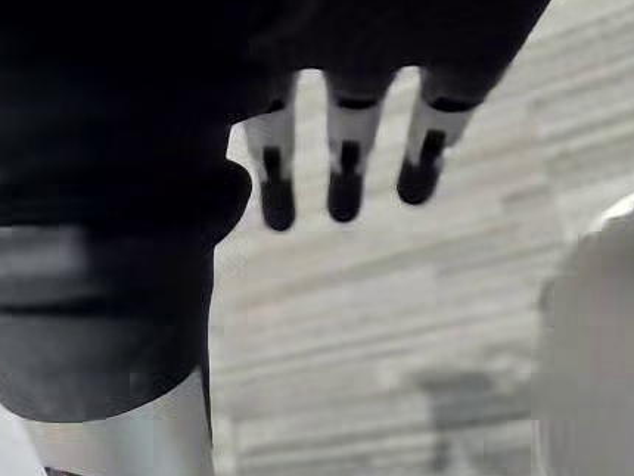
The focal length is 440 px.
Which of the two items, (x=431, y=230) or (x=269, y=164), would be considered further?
(x=431, y=230)

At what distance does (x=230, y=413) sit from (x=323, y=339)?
181 mm

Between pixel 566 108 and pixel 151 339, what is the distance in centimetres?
59.5

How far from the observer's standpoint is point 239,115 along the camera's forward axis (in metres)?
0.059

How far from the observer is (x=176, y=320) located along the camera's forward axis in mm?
65

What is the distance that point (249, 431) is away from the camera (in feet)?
2.023

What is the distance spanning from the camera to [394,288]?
0.572m

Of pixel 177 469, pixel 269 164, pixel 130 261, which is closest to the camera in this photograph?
pixel 130 261

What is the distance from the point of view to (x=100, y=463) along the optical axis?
0.221 feet

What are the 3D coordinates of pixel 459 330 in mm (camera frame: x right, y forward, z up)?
(175, 532, -114)

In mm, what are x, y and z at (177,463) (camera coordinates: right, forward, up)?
(-24, 75, -39)

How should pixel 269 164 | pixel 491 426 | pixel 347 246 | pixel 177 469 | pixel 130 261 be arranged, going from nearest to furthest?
1. pixel 130 261
2. pixel 177 469
3. pixel 269 164
4. pixel 491 426
5. pixel 347 246

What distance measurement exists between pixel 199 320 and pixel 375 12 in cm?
5.3

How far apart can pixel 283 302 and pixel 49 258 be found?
0.587m

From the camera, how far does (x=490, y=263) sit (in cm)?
53.1

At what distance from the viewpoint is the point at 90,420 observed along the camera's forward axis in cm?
6.3

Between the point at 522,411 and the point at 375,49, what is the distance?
1.730 feet

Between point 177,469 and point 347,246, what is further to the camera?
point 347,246

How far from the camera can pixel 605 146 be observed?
51.0cm

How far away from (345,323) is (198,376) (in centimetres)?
52.6

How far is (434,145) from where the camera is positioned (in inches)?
5.35

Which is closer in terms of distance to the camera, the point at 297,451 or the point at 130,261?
the point at 130,261

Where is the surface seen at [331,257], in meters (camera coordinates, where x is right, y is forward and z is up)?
(0.020, 0.615, -0.027)
